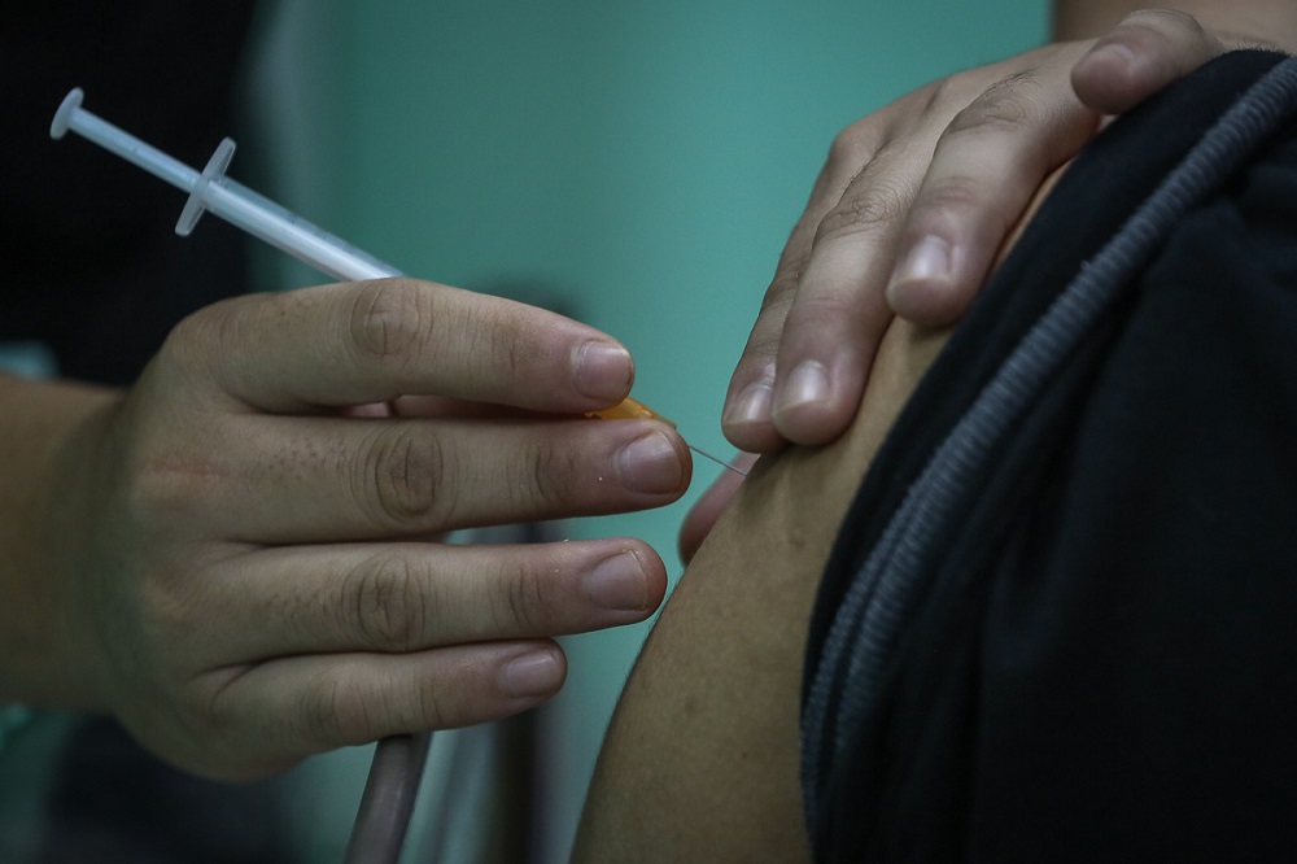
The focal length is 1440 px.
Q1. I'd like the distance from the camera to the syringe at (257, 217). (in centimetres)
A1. approx. 26.1 centimetres

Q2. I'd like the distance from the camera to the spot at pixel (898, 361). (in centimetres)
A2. approx. 19.7 centimetres

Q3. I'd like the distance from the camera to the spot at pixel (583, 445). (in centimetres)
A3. approx. 22.4 centimetres

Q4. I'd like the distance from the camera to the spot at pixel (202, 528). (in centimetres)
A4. approx. 24.2 centimetres

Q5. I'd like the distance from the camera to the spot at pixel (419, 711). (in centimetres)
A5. approx. 23.3 centimetres

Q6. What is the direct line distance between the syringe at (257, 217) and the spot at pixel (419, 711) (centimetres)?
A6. approx. 9.5 centimetres

